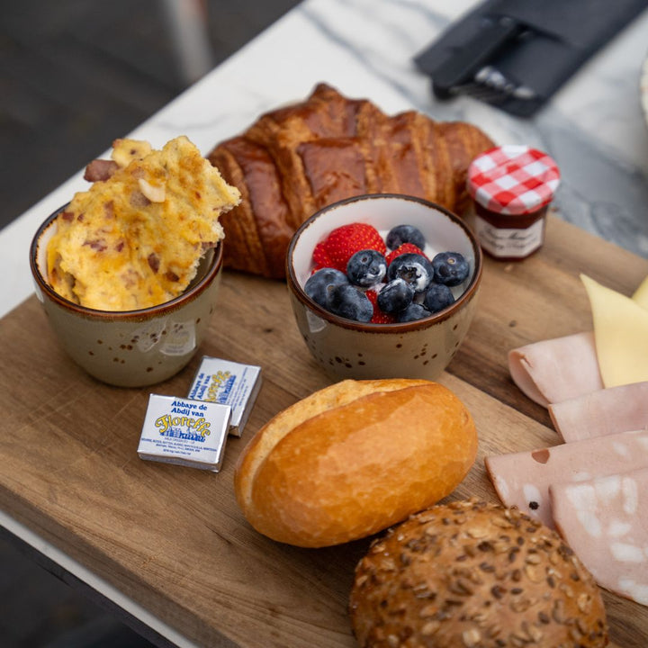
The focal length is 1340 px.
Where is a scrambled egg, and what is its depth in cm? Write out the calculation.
Pixel: (139, 229)
Edge pixels: (61, 295), (211, 164)
Size in pixels = √((211 − 61)² + (295 − 164)²) = 199 px
Real size ≈ 8.4 cm
Depth = focal length × real size ÷ size in pixels = 1340 × 8.4 ÷ 199 = 56.6 cm
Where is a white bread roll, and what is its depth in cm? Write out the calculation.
Pixel: (355, 460)
Edge pixels: (238, 501), (472, 418)
Size in pixels = √((472 − 238)² + (501 − 418)²) = 248 px
Real size ≈ 9.6 cm
Depth = focal length × real size ÷ size in pixels = 1340 × 9.6 ÷ 248 = 51.9 cm
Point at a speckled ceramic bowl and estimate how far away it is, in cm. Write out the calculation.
Pixel: (383, 338)
Edge pixels: (365, 378), (405, 196)
Size in pixels = √((405 − 365)² + (378 − 196)²) = 186 px
Real size ≈ 8.0 cm
Depth = focal length × real size ÷ size in pixels = 1340 × 8.0 ÷ 186 = 57.6 cm
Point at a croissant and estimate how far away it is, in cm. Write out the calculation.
Pixel: (334, 167)
Edge pixels: (220, 219), (480, 130)
Size in pixels = √((480 − 220)² + (219 − 130)²) = 275 px
Real size ≈ 13.3 cm
Depth = focal length × real size ÷ size in pixels = 1340 × 13.3 ÷ 275 = 64.8 cm
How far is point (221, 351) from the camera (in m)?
0.624
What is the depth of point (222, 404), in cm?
57.3
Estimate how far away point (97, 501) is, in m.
0.563
